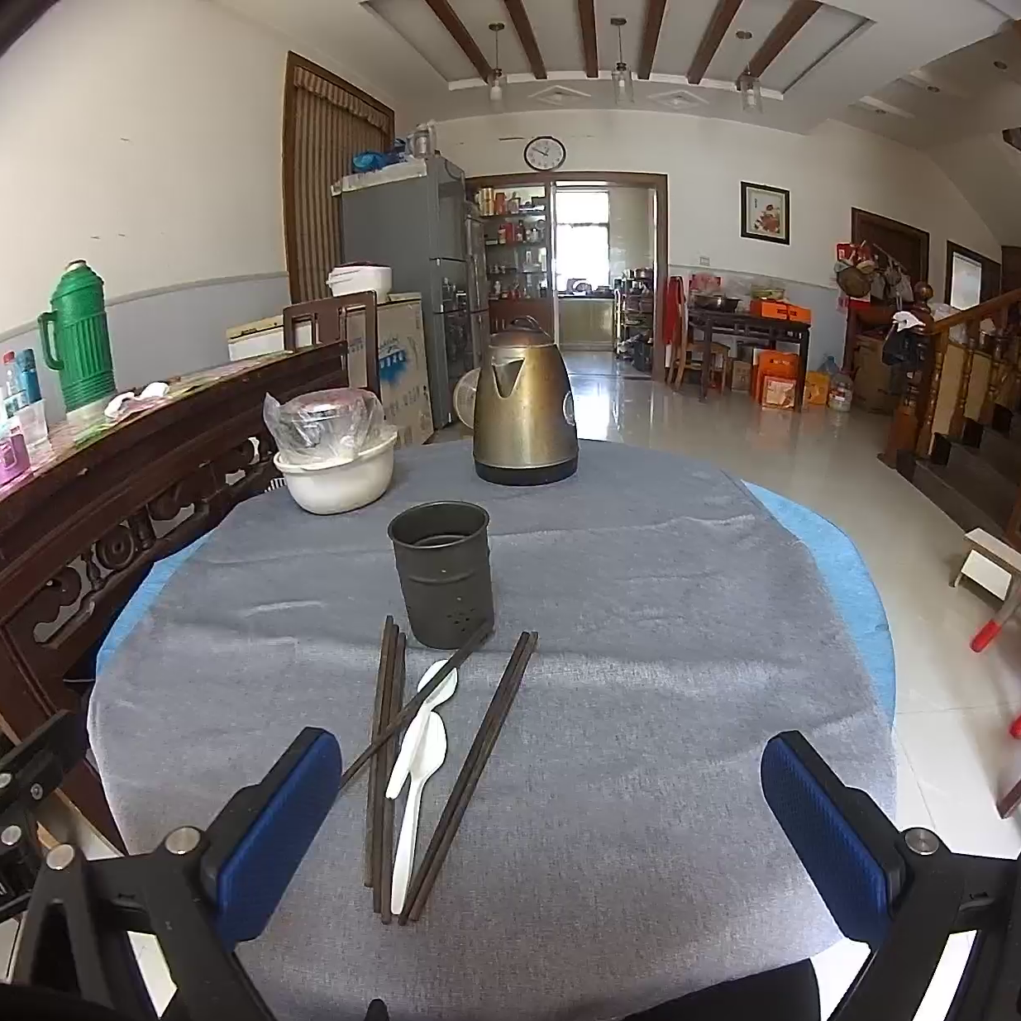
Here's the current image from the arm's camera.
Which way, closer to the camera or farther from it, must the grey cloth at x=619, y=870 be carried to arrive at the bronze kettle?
farther

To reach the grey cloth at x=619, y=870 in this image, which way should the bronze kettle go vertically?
down

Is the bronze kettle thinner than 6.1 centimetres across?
no

